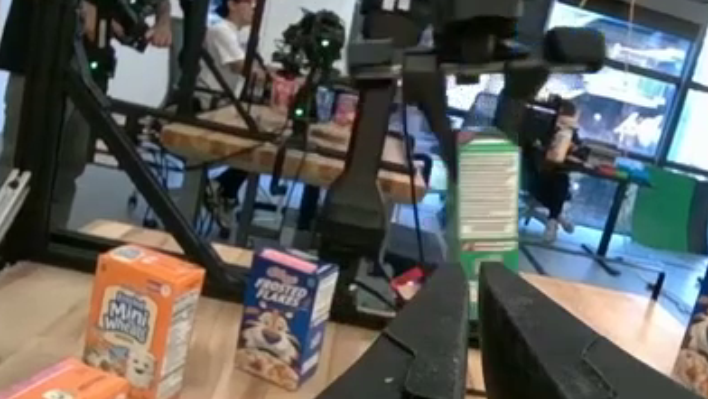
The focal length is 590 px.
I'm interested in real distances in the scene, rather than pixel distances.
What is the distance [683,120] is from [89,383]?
519.8 cm

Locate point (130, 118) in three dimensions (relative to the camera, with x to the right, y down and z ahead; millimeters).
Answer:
(-692, -257, 1946)

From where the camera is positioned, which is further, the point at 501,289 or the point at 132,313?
the point at 132,313

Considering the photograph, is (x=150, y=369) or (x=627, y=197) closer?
(x=150, y=369)

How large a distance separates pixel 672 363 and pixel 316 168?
1.45m

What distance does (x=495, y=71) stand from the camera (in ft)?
1.39

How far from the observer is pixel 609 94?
4.62 m

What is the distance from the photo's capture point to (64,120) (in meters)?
0.72

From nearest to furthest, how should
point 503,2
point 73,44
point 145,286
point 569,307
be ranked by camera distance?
point 503,2 → point 145,286 → point 569,307 → point 73,44

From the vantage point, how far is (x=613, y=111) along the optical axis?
4647 mm

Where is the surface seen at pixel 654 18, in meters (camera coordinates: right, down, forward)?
(2.436, -1.466, 4.452)

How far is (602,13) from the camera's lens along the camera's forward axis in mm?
4483

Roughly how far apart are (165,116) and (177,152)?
4.96 inches

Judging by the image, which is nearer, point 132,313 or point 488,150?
point 488,150

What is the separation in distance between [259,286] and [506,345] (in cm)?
51.4

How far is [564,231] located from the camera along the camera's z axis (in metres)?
4.77

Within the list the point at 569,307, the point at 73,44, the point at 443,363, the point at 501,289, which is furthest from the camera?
the point at 73,44

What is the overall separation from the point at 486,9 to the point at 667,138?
497.0 cm

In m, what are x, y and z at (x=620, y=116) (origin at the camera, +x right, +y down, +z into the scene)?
(2.228, -0.695, 4.651)

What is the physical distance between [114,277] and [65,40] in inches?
13.15

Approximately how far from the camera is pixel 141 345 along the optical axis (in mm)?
496

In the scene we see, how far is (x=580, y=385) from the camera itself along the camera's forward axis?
61 millimetres

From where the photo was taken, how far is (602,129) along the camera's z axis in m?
4.69
